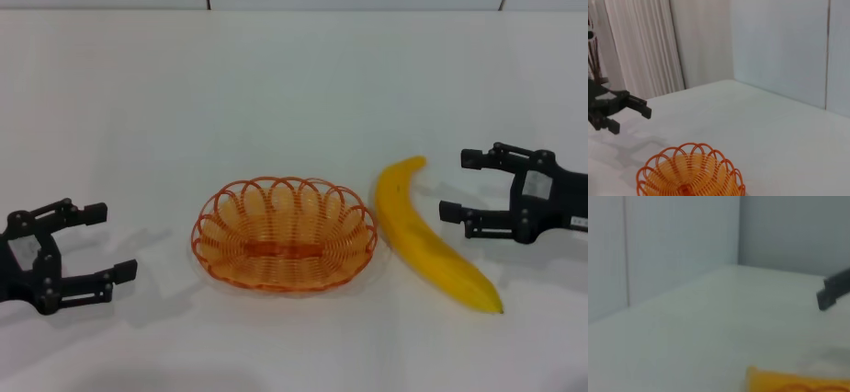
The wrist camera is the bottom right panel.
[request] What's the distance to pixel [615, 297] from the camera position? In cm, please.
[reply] 74 centimeters.
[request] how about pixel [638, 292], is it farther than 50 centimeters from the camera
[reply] Yes.
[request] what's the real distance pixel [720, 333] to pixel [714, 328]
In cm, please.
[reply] 2 centimeters.
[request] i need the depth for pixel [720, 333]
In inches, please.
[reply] 26 inches.
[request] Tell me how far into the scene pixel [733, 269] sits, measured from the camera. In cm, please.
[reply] 104 centimeters.
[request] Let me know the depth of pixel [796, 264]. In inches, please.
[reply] 42 inches.
